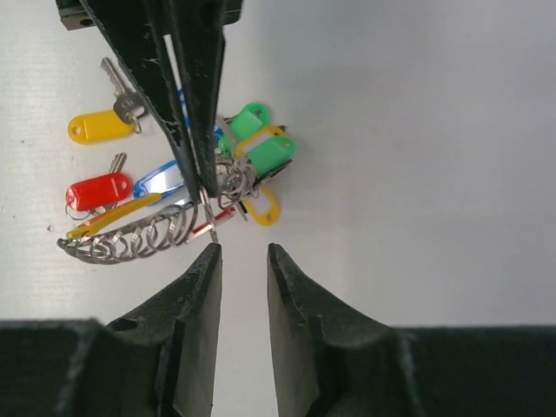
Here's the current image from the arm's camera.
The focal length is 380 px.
If this photo were cropped to just its right half, would most of the yellow-tagged key at (97, 126) survive the crop?
=> No.
If the yellow-tagged key at (97, 126) is the target, is a leftward correction in the camera view the wrong move?
=> No.
The red-tagged key at (97, 191) would vanish from the frame earliest under a pan in which direction, left or right?
=> Right.
